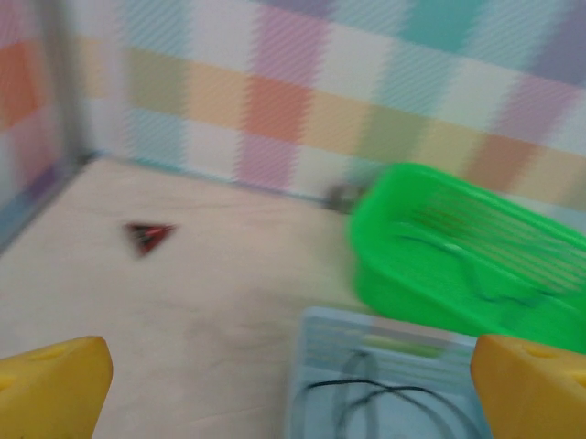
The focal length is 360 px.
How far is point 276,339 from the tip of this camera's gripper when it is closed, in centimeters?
30.4

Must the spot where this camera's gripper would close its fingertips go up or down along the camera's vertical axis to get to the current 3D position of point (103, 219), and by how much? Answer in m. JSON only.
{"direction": "up", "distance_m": 0.036}

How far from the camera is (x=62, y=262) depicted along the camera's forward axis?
0.398 metres

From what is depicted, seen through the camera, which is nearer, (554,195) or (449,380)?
(449,380)

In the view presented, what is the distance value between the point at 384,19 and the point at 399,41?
0.112 feet

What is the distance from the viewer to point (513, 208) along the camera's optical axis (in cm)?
50.3

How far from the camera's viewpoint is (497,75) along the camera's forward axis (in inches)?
18.44

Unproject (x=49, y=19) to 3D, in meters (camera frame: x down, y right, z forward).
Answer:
(-0.252, -0.298, 0.446)

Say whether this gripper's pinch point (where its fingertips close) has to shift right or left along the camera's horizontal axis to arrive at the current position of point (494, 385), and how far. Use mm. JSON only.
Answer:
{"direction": "right", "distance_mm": 48}

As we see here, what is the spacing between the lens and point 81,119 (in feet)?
1.788

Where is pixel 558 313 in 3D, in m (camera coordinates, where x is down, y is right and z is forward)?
(0.129, 0.377, 0.496)

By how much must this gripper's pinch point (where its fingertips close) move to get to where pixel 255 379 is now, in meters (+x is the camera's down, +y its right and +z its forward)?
(0.118, -0.032, 0.253)

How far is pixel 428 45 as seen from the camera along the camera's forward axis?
453 millimetres

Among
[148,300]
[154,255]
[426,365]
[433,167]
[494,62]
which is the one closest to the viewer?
[426,365]

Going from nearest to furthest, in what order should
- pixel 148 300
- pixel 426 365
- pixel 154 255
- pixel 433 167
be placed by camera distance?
pixel 426 365, pixel 148 300, pixel 154 255, pixel 433 167

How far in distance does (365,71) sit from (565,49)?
24.4cm

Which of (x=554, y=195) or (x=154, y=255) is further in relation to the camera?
(x=554, y=195)

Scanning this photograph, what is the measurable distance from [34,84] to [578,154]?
0.768 metres

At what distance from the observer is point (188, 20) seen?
457mm

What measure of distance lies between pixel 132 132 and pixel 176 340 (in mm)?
357

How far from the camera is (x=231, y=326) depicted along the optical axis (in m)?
0.382

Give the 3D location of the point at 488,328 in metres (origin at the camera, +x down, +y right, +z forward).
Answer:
(0.099, 0.184, 0.327)

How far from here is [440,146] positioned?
53.8 cm

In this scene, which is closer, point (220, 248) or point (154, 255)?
point (154, 255)

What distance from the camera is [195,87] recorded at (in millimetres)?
511

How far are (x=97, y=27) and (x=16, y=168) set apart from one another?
0.702 feet

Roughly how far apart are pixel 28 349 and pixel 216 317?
170 mm
